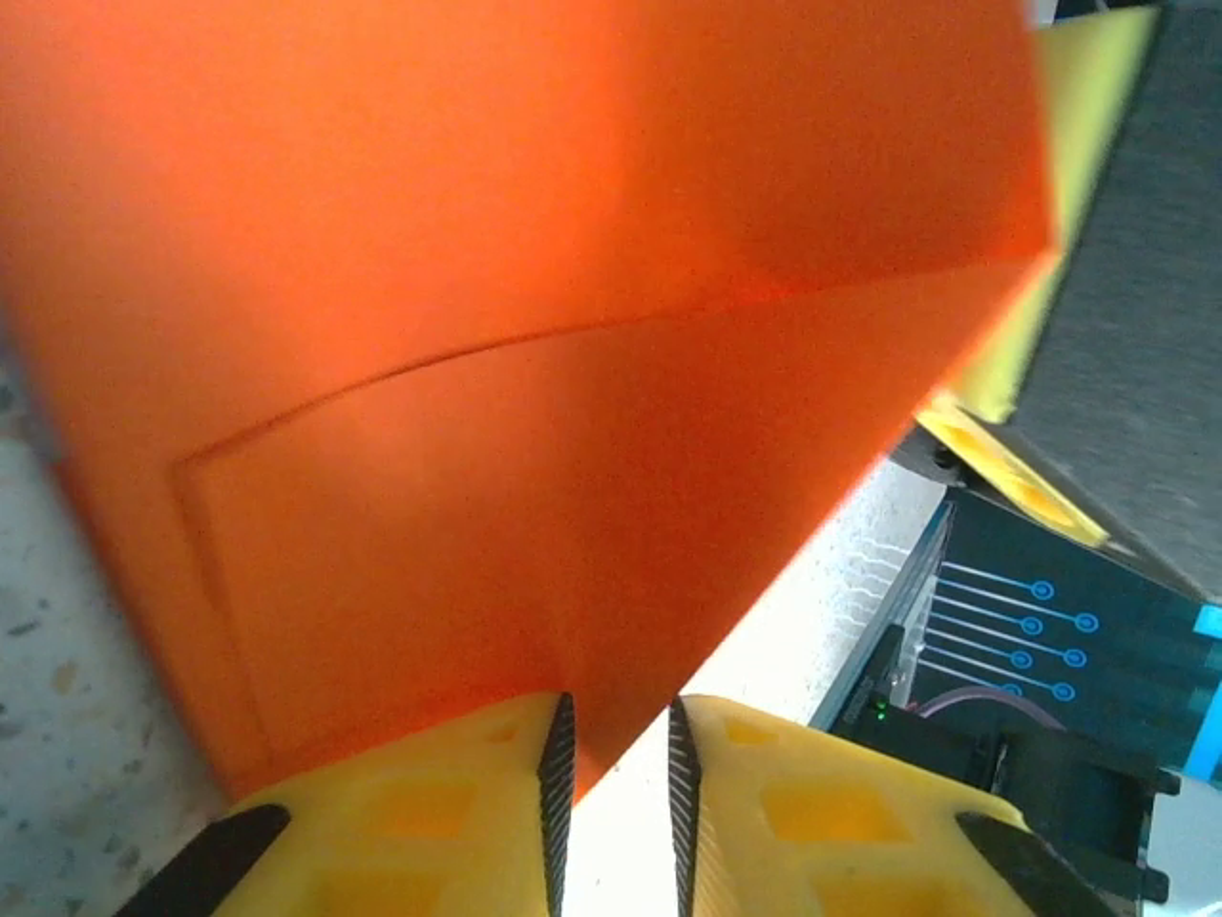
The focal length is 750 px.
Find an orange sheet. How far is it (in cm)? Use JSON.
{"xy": [464, 335], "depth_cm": 7.5}
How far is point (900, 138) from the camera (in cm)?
6.7
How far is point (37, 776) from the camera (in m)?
0.061
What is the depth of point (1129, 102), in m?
0.061
